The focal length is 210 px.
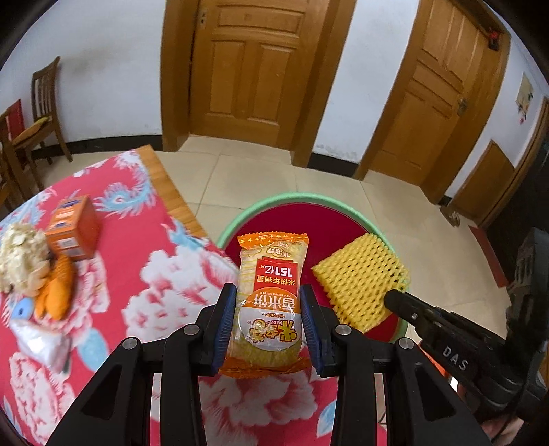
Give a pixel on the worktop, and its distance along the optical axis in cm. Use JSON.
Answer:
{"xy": [144, 247], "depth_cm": 17.8}

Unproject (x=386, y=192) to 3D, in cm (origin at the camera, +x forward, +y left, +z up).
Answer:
(139.8, -87.2, 31.4)

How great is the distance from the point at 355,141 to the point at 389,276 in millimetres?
1285

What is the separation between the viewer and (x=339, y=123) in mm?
1105

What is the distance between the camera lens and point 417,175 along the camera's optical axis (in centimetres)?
155.0

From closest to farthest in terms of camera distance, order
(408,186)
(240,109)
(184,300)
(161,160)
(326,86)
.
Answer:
1. (184,300)
2. (326,86)
3. (161,160)
4. (240,109)
5. (408,186)

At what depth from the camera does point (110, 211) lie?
0.196m

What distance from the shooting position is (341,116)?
106.7cm

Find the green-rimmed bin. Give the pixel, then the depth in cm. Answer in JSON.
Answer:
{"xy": [275, 201], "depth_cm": 28.1}

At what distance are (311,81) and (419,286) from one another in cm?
133.5

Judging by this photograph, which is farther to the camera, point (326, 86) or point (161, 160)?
point (161, 160)

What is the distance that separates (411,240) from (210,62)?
1.739 m

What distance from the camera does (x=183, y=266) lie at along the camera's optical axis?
174mm

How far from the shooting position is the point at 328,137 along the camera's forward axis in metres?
1.186

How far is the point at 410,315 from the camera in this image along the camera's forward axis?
13.1 cm

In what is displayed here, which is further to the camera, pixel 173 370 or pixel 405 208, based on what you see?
pixel 405 208

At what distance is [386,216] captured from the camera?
1.222 metres

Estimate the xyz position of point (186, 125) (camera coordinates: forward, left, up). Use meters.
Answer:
(1.299, 0.598, 0.789)

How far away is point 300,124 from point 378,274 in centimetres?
129.2
